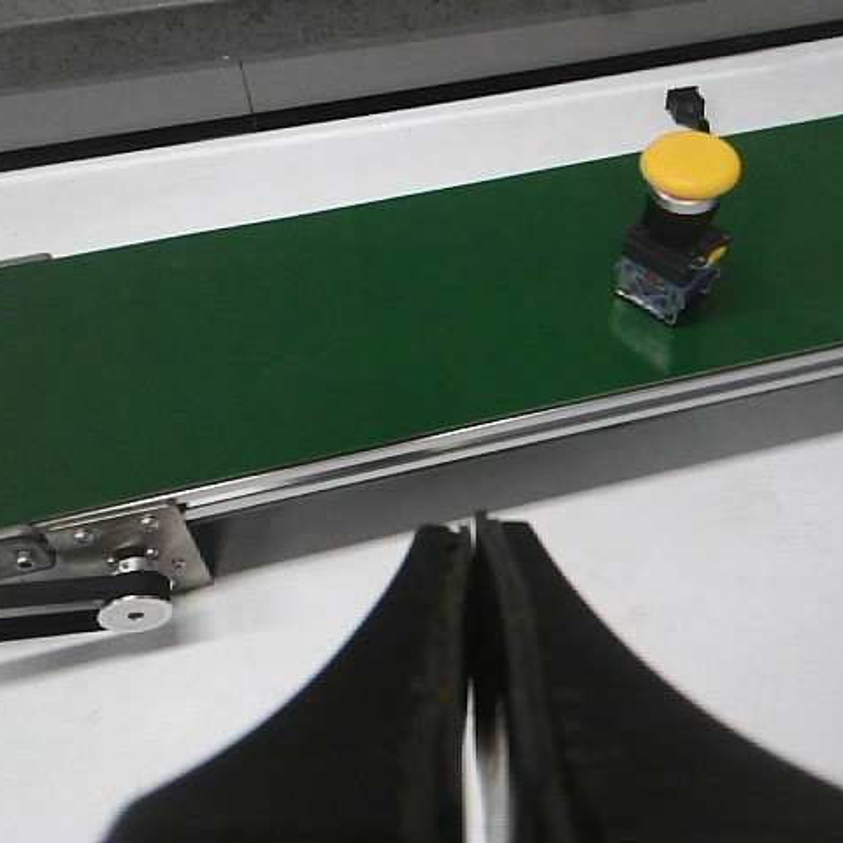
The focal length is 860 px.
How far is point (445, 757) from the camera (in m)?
0.07
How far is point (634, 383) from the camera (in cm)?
36.0
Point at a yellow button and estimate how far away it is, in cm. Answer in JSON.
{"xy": [691, 165], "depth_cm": 32.3}
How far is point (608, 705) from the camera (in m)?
0.07
